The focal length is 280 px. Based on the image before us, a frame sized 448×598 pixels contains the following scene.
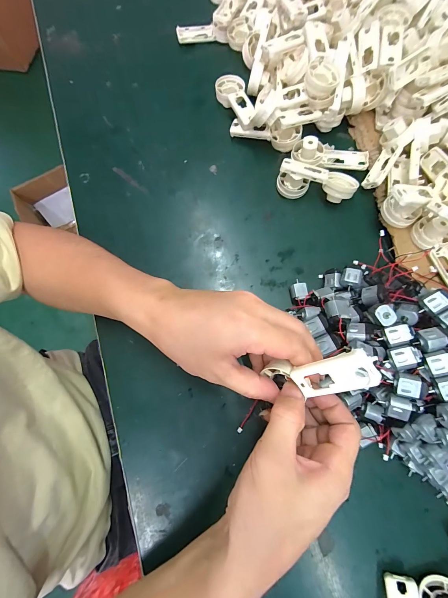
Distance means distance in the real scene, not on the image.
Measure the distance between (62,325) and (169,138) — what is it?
3.191ft

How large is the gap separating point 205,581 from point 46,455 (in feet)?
0.709

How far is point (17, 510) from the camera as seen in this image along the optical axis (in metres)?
0.260

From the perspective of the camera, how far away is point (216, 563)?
0.580 feet

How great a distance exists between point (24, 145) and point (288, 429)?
194.8cm

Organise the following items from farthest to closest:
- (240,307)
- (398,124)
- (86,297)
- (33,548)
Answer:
(398,124)
(33,548)
(86,297)
(240,307)

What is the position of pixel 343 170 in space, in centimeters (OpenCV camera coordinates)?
(14.8, -16.0, 34.4)

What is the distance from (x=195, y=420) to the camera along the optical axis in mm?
291

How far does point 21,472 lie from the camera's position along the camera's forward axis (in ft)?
0.883

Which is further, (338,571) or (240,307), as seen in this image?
(338,571)

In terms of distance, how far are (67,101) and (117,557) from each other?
0.660m

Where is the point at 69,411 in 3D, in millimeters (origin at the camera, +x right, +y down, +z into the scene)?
(-188, 138, 337)

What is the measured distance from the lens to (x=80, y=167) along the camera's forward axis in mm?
377

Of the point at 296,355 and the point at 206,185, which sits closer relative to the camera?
the point at 296,355

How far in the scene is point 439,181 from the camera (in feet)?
0.999

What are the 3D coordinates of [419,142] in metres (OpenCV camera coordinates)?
(0.228, -0.183, 0.321)

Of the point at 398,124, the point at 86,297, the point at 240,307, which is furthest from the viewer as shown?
the point at 398,124

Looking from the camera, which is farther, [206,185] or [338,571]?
[206,185]

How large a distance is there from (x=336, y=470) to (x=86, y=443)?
30.4cm

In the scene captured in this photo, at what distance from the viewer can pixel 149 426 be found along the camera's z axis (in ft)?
0.952

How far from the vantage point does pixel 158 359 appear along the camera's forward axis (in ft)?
1.023

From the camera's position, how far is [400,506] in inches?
10.32

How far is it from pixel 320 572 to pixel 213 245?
0.346 meters
